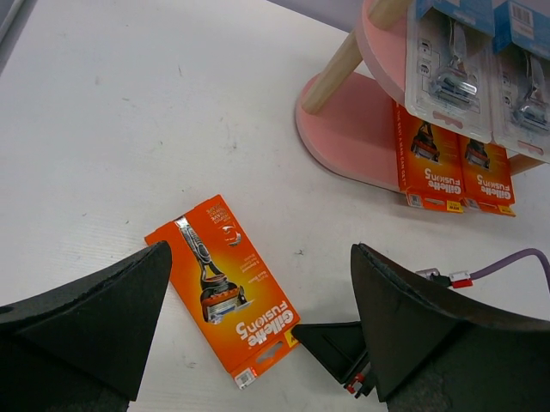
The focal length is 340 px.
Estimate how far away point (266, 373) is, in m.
0.393
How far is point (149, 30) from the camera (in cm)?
47.2
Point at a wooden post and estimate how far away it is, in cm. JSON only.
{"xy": [345, 62], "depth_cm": 38.5}
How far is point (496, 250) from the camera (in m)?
0.561
